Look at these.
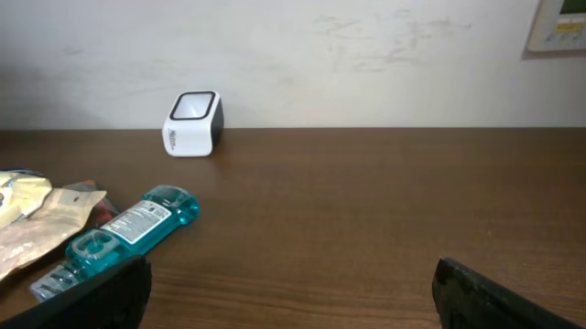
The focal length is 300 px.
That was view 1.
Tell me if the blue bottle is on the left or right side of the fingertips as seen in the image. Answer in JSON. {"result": "left"}
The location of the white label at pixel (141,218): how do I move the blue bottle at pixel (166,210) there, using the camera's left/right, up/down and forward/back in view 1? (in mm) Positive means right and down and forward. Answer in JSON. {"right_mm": -22, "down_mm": 7, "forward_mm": -15}
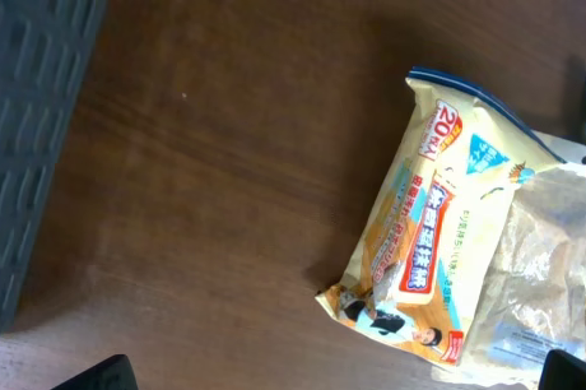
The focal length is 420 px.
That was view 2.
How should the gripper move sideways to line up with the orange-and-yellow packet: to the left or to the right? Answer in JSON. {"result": "right"}
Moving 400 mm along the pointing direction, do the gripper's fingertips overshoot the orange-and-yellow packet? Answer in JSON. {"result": true}
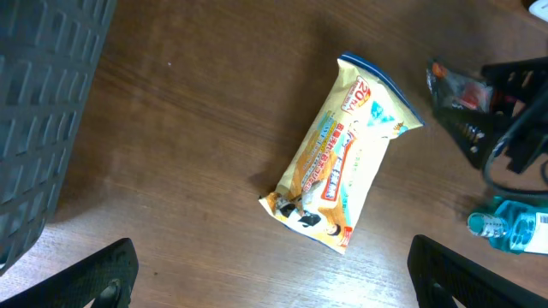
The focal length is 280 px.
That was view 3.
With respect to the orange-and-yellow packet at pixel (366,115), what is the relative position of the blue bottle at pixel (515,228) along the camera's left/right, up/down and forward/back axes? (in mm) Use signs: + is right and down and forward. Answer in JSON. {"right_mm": 220, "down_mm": 142, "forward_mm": 61}
